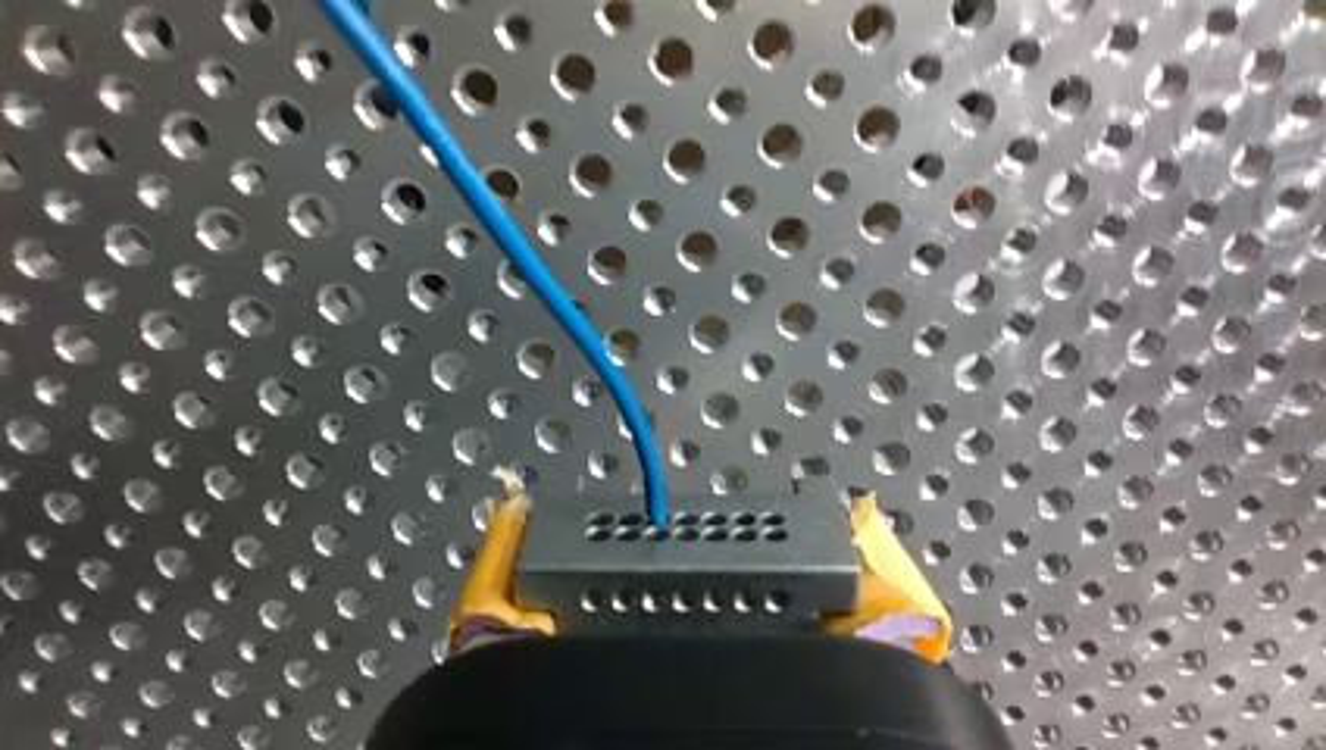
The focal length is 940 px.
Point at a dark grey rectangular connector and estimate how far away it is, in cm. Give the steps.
Location: (749, 570)
Edge pixels: (519, 569), (854, 557)
Span in pixels = √((854 - 519)² + (569 - 557)²) = 335 px
Real span ≈ 4.0 cm
Depth = focal length · real span / span in pixels = 940 · 4.0 / 335 = 11.2 cm
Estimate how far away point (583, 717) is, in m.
0.077
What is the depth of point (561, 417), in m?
0.223
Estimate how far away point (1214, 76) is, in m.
0.195
